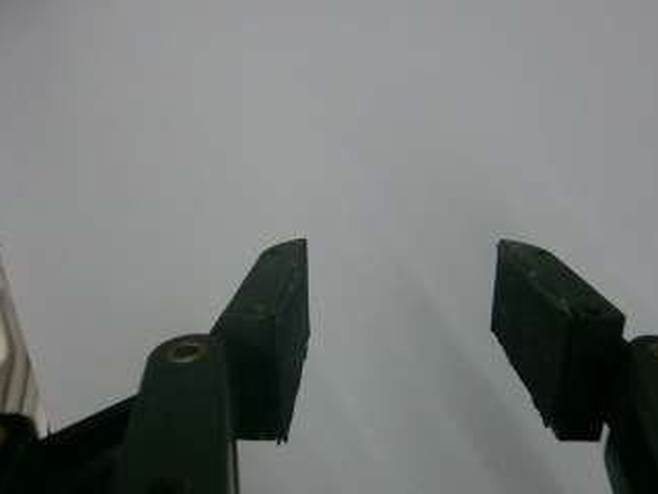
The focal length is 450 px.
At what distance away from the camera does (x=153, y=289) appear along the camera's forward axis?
0.799ft

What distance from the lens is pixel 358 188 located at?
25.1 cm

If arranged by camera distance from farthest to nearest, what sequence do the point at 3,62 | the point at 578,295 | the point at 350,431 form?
the point at 3,62
the point at 350,431
the point at 578,295

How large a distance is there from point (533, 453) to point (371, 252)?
11.9 cm

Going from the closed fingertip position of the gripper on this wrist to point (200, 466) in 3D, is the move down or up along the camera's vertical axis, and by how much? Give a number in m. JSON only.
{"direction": "down", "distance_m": 0.018}

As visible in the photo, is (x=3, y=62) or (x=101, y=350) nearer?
(x=101, y=350)

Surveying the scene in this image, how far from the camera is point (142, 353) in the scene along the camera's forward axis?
0.23 m

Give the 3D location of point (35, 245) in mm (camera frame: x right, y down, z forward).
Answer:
(-164, -1, 264)

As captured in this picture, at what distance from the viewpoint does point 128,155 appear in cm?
28.2

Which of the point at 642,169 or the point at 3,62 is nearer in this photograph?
the point at 642,169

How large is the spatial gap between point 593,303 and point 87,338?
239 millimetres

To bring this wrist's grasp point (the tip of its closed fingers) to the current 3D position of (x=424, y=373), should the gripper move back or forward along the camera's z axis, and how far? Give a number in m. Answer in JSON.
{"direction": "forward", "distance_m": 0.095}

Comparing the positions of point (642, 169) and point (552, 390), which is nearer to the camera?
point (552, 390)

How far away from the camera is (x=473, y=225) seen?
232mm

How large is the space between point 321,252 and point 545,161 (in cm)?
13.5

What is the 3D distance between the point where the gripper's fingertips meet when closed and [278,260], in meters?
0.03

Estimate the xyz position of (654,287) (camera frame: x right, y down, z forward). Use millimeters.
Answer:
(159, 20, 205)

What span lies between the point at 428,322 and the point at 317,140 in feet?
0.41

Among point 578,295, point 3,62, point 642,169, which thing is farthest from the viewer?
point 3,62

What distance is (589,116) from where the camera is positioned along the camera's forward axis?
0.819 ft

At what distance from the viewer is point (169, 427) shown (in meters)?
0.06

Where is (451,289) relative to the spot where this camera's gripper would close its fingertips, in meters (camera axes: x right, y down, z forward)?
(0.043, 0.015, 0.109)

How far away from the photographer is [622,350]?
65mm

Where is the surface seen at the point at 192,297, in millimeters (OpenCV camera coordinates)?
(-70, 26, 239)

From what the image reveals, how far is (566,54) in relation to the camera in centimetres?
27.0

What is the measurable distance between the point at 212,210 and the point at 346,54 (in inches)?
5.35
